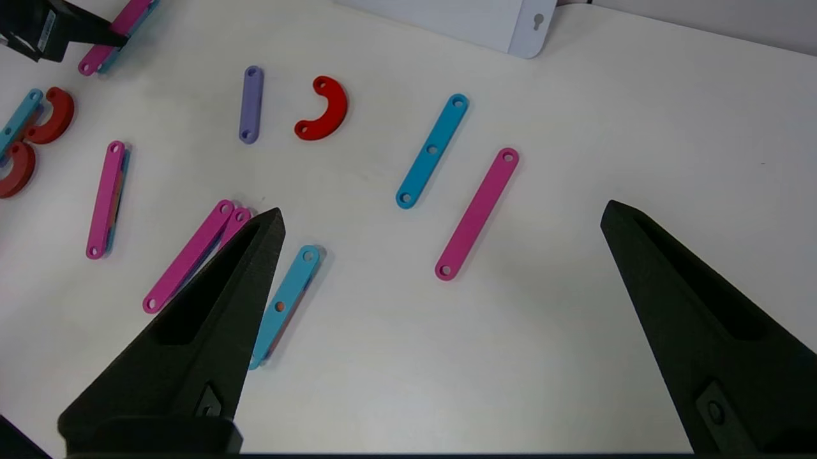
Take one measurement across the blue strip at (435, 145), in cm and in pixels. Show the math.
Real span ≈ 12.0 cm
Endpoints: (401, 207), (463, 95)
Apparent span = √((463 − 401)² + (207 − 95)²) = 128 px
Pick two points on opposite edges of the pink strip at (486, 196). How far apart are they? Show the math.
Real span ≈ 13.1 cm
Endpoints: (441, 279), (512, 149)
Apparent span = √((512 − 441)² + (279 − 149)²) = 148 px
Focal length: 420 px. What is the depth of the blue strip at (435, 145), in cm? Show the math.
Depth = focal length × real span ÷ apparent span = 420 × 12.0 ÷ 128 = 39.4 cm
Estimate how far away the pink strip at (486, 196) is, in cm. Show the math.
Depth = focal length × real span ÷ apparent span = 420 × 13.1 ÷ 148 = 37.2 cm
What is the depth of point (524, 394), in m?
0.32
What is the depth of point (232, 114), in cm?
43.9
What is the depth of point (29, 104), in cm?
49.2
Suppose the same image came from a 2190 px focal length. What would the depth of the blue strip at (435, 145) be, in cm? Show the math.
Depth = focal length × real span ÷ apparent span = 2190 × 12.0 ÷ 128 = 205.3 cm
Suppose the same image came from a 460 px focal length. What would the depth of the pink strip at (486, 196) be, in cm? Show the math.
Depth = focal length × real span ÷ apparent span = 460 × 13.1 ÷ 148 = 40.7 cm
